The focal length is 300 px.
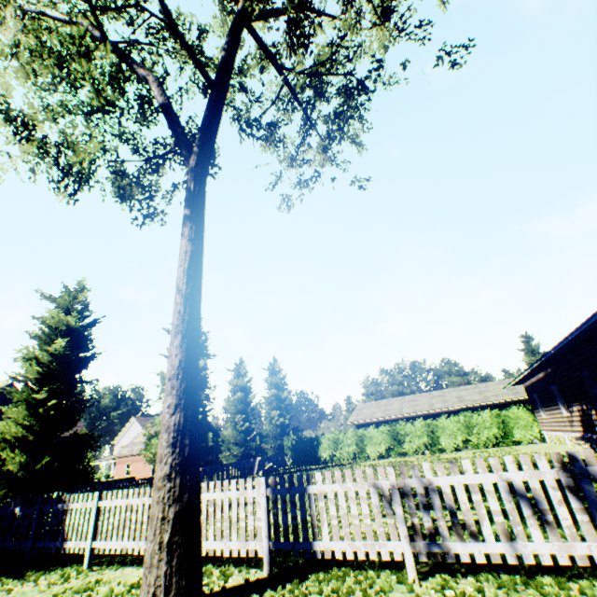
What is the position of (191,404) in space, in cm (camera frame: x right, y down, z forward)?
(-188, 186, 525)

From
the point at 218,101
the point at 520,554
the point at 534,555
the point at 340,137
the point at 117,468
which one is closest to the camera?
the point at 534,555

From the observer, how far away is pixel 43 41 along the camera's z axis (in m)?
10.7

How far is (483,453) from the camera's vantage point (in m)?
20.7

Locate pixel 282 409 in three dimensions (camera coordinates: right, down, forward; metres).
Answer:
(-1.94, 13.25, 35.47)

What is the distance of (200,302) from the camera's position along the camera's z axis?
6172 millimetres

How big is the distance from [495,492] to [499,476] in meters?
6.29

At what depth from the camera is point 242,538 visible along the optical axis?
5.62 meters

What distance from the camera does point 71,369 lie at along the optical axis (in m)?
15.6

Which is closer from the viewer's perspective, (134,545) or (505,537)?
(505,537)

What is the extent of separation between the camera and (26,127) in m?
10.3

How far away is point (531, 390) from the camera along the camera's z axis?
852 inches

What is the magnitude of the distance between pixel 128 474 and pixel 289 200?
45.1 metres

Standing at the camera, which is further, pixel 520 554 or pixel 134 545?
pixel 134 545

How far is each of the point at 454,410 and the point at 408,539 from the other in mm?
29101

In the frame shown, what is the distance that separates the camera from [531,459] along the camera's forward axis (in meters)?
14.4

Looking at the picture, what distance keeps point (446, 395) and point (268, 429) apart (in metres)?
19.9

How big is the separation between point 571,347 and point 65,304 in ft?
83.3

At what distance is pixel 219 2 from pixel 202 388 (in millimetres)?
23085

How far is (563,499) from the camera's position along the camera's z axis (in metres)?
7.29

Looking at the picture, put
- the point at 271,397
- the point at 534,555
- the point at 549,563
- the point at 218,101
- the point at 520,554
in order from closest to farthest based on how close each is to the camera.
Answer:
the point at 549,563
the point at 534,555
the point at 520,554
the point at 218,101
the point at 271,397

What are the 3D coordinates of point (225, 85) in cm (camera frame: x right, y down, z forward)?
(-197, -572, 802)
